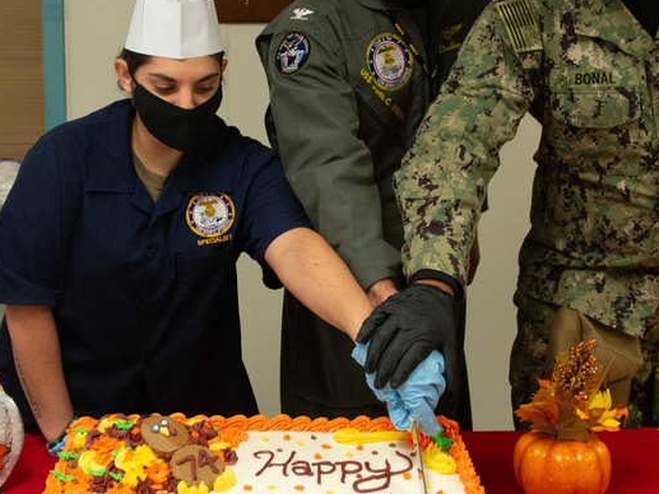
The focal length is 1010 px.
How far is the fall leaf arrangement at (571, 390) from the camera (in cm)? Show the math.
Endpoints: (515, 414), (603, 373)
Physical span ≈ 15.3 cm
Span in pixels = √((603 − 515)² + (414 − 373)²) = 97 px
Distance = focal length × physical span / span in pixels = 1010 × 15.3 / 97 = 159.3 cm
